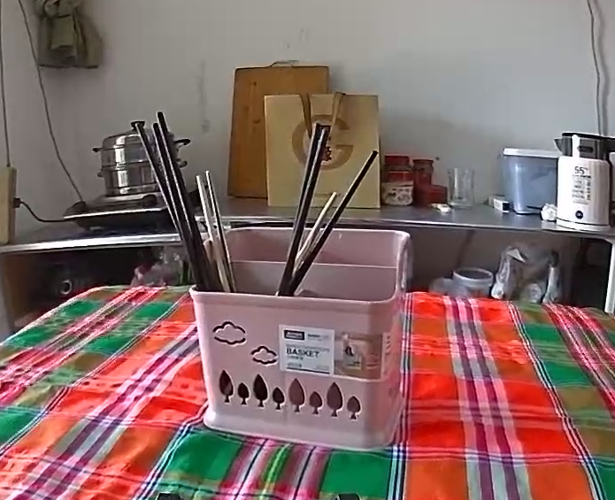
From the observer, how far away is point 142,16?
1755 millimetres

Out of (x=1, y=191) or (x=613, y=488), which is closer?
(x=613, y=488)

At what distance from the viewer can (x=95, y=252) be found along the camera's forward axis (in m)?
1.58

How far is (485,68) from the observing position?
5.330ft

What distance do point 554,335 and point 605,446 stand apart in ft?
0.80

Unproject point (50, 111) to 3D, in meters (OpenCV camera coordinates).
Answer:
(-0.863, -0.524, 1.715)

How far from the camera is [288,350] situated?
36.9 centimetres

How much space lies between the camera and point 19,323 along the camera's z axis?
154.4cm

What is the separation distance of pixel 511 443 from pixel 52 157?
69.50 inches

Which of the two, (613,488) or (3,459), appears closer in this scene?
(613,488)

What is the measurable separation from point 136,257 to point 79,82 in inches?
30.44

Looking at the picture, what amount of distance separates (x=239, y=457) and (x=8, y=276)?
1.45 metres

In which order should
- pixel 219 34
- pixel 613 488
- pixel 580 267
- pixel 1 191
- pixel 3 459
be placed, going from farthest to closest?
pixel 219 34, pixel 580 267, pixel 1 191, pixel 3 459, pixel 613 488

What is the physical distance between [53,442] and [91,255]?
1.31 meters

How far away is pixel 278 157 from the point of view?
1.50 m

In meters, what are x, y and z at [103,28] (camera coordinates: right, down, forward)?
(-0.701, -0.841, 1.776)

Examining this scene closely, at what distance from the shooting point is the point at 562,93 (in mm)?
1593

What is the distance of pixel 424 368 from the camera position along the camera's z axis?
0.49 meters

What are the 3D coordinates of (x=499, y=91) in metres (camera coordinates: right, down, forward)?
(0.611, -0.529, 1.629)

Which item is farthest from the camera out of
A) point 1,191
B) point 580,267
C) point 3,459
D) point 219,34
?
point 219,34

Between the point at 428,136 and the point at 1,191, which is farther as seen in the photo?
the point at 428,136

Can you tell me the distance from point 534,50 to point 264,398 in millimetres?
1619

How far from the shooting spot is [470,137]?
167.4cm
